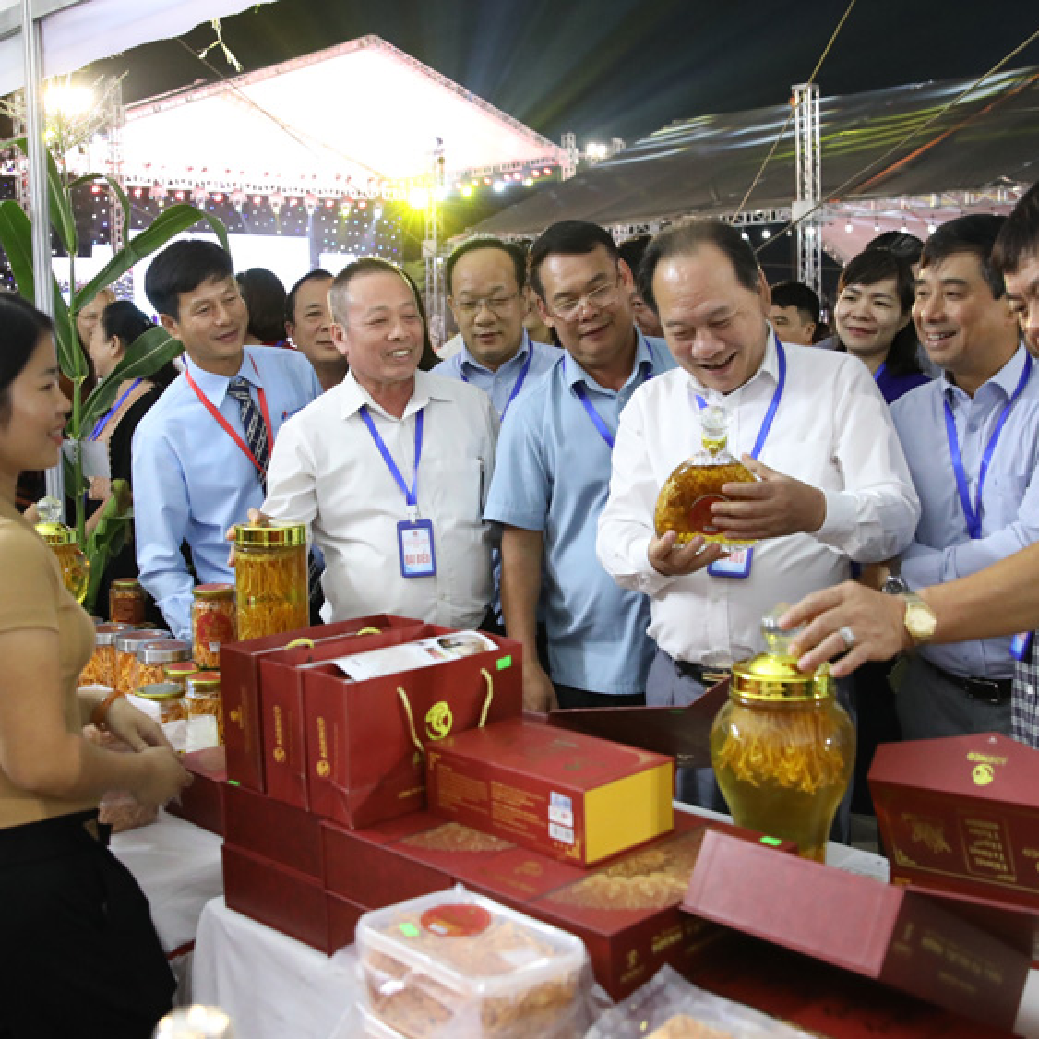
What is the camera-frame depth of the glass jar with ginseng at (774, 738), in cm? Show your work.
Edges: (772, 616), (772, 837)
Actual size parallel to the image plane ≈ 22.7 cm
Size in the image = 837 - 616 = 221 px
Focal length ≈ 1140 px
Distance from the camera = focal length · actual size / size in the image = 1140 · 22.7 / 221 = 117.1 cm
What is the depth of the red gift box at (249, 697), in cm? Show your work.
Edges: (384, 615), (226, 780)
Actual size parallel to the image plane ≈ 27.5 cm
Size in the image = √((384 - 226)² + (780 - 615)²) = 228 px
Distance from the camera = focal length · actual size / size in the image = 1140 · 27.5 / 228 = 137.5 cm
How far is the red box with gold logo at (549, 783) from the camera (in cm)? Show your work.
Edges: (424, 756), (673, 821)
Actual size parallel to the image plane ≈ 26.7 cm
Size in the image = √((673 - 424)² + (821 - 756)²) = 257 px
Distance from the camera = focal length · actual size / size in the image = 1140 · 26.7 / 257 = 118.4 cm
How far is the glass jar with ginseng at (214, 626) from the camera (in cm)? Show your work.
Edges: (212, 583), (216, 669)
Actual size parallel to the image plane ≈ 14.6 cm
Size in the image = √((216 - 212)² + (669 - 583)²) = 86 px
Distance from the camera = focal length · actual size / size in the image = 1140 · 14.6 / 86 = 193.5 cm
